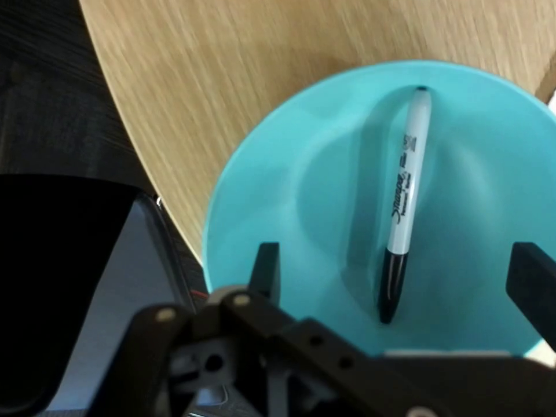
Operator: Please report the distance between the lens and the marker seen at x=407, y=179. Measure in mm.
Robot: About 218 mm.
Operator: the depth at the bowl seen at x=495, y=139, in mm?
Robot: It's about 201 mm away.
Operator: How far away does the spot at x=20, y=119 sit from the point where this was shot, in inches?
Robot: Looks like 40.0 in.
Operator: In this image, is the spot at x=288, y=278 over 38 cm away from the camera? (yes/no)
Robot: No
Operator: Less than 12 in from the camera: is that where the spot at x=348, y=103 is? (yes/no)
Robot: Yes
